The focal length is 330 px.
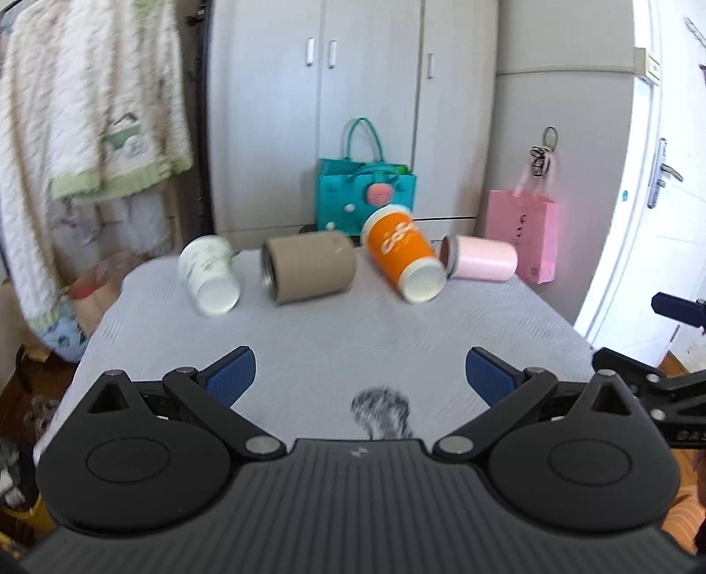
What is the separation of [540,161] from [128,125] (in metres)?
1.181

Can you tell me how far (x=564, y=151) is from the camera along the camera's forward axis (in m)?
0.849

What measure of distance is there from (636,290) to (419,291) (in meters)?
0.983

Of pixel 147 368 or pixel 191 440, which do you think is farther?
pixel 147 368

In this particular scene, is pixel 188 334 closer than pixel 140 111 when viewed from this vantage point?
Yes

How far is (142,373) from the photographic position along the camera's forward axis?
0.261 meters

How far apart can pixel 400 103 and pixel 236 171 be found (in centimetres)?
60.8

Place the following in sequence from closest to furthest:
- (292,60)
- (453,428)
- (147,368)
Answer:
(453,428) → (147,368) → (292,60)

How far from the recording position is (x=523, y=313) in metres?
0.409

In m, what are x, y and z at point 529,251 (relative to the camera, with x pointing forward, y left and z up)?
(0.963, -0.558, 0.066)

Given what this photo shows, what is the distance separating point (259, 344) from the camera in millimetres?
323

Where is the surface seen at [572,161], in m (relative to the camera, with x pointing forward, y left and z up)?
(0.818, -0.669, 0.342)

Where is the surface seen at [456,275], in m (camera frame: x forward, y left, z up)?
(0.470, -0.146, -0.005)

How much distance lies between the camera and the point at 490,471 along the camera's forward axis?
0.049 metres

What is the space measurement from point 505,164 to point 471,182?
168mm

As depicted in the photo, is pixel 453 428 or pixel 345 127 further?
pixel 345 127

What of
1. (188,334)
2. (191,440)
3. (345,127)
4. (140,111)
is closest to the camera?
(191,440)

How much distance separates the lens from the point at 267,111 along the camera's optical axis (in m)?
0.934

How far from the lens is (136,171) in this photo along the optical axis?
61.8 cm

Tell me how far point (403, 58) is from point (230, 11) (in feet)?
2.006

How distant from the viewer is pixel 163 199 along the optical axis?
98.2 centimetres

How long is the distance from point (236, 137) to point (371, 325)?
0.856 m

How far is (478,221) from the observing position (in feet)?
4.470
